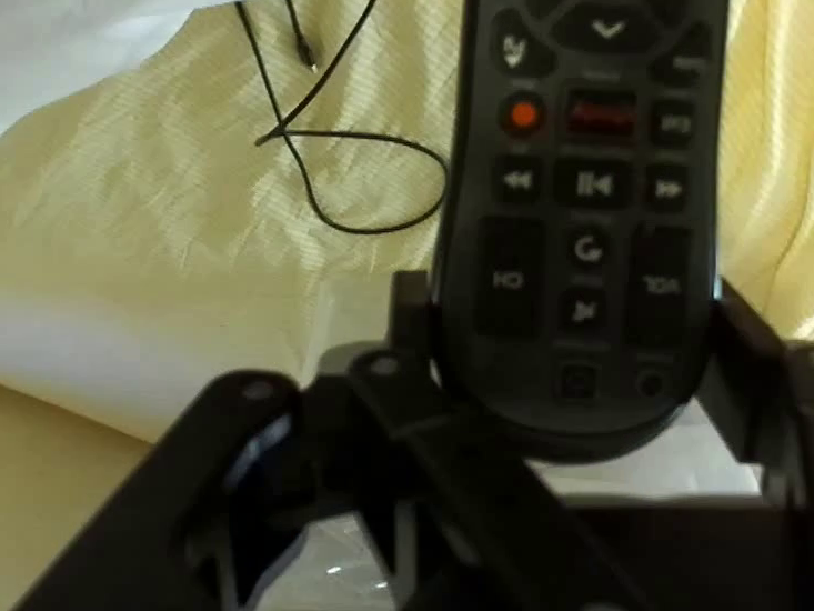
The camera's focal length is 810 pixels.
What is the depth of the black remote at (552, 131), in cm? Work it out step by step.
Actual size ≈ 4.4 cm
Opposite edges: (456, 126), (717, 140)
Size in pixels = √((717 - 456)² + (140 - 126)²) = 261 px
Distance = focal length · actual size / size in pixels = 810 · 4.4 / 261 = 13.7 cm
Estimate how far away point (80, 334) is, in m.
1.012
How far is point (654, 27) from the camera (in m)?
0.136
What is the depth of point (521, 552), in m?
0.078
